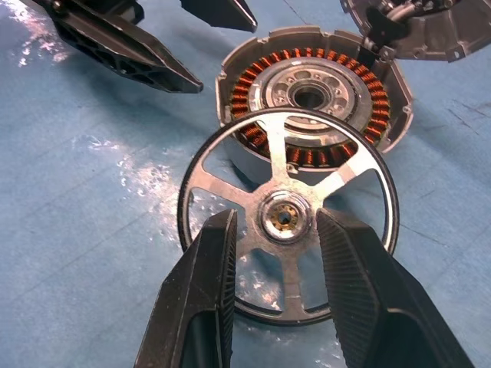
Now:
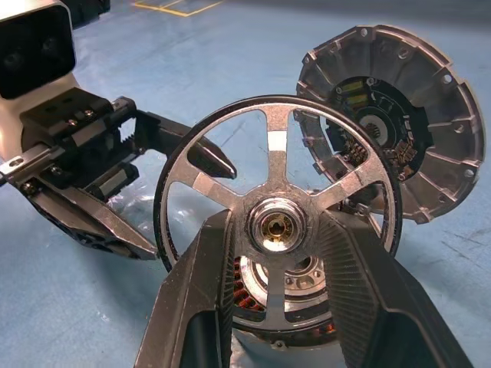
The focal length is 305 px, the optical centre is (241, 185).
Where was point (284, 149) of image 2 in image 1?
moved
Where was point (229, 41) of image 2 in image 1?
out of view
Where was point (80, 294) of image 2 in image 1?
[65, 117]
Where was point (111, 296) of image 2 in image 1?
[100, 122]
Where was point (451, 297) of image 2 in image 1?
[444, 157]
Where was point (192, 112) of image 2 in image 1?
out of view
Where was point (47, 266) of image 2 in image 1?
[23, 86]
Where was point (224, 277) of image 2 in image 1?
on the gripper
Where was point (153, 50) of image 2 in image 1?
out of view
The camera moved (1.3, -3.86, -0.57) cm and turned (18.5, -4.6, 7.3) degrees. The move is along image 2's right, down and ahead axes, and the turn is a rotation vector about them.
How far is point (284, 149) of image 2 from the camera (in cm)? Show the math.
In image 1: it moved, so can't triangulate
Estimated depth ≈ 9.7 cm
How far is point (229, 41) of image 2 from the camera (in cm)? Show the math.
In image 1: out of view, so can't triangulate
Estimated depth ≈ 48.1 cm
